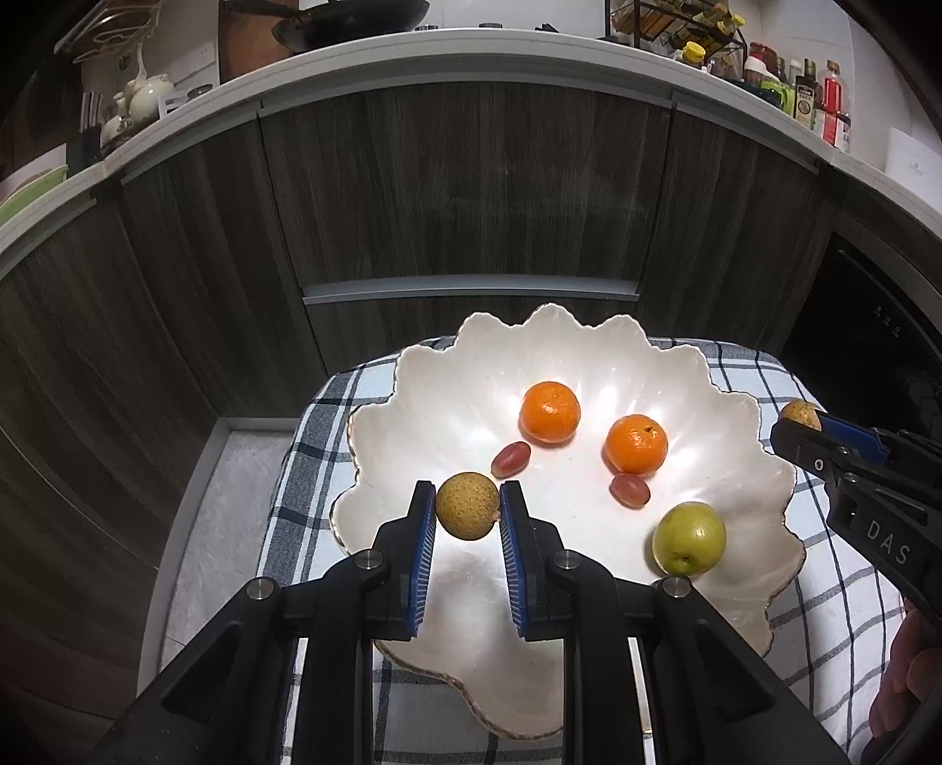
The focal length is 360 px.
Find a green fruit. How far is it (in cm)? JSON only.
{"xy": [688, 543], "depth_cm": 16.4}
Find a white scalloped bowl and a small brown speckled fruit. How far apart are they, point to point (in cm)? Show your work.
White scalloped bowl: at (449, 415), depth ≈ 25.6 cm
Small brown speckled fruit: at (465, 500), depth ≈ 11.2 cm
Gap in the image plane ≈ 2.4 cm
Depth gap = 25.6 - 11.2 = 14.4 cm
Straight-line distance = √(gap in the image plane² + depth gap²) = √(2.4² + 14.4²) = 14.6 cm
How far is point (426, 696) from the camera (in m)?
0.15
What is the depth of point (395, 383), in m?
0.23
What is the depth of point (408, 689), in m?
0.15
